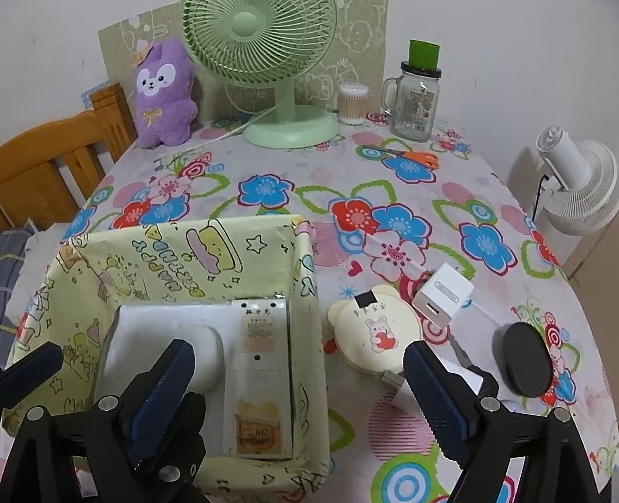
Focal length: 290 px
Out of the point at column 221, row 417 and the point at column 522, row 317, which one is the farther away?
the point at column 522, row 317

distance from camera to the point at column 479, row 319? Roughly is fine.
approx. 23 cm

Is the point at column 383, row 153 further away from the camera than the point at column 482, row 156? Yes or no?
no

Depth to the point at column 162, row 334, please. Roughly is fine.
approx. 22 cm

